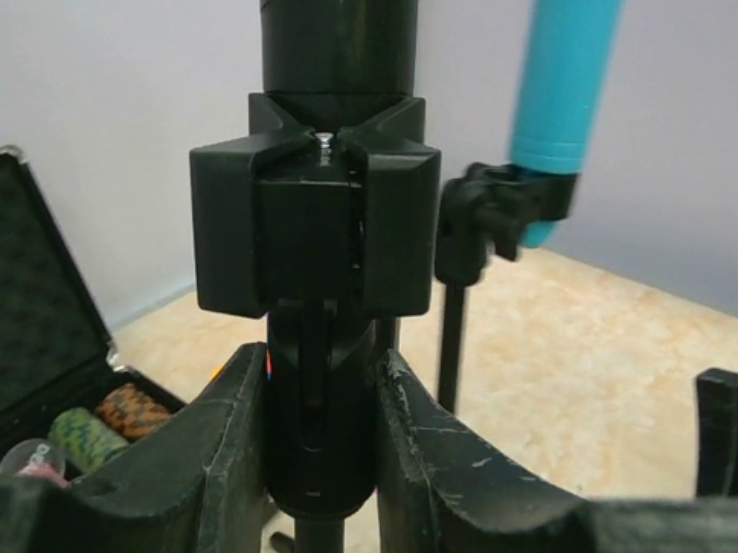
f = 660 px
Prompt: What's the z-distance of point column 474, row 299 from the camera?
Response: Close to 73.6 centimetres.

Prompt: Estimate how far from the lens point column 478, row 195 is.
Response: Point column 478, row 195 sits about 24.6 centimetres away.

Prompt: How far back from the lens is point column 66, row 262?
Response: Estimated at 55.6 centimetres.

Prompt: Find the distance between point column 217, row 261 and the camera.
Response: Close to 9.7 centimetres.

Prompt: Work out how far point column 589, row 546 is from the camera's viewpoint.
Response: Around 3.5 centimetres.

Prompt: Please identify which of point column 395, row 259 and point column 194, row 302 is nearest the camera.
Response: Point column 395, row 259 is nearer the lens.

